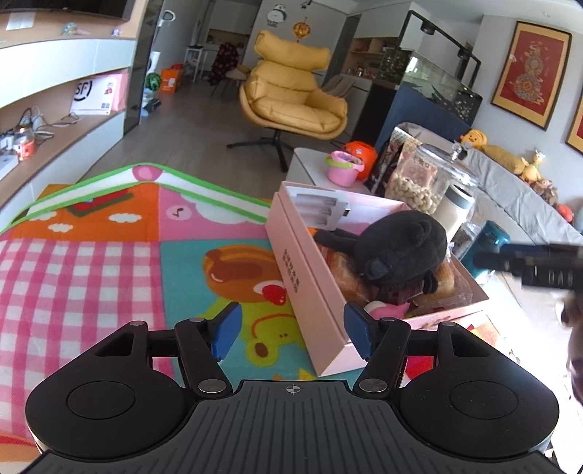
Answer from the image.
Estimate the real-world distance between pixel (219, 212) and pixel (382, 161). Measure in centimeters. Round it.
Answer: approx 72 cm
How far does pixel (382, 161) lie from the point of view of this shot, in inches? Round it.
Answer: It's 35 in away.
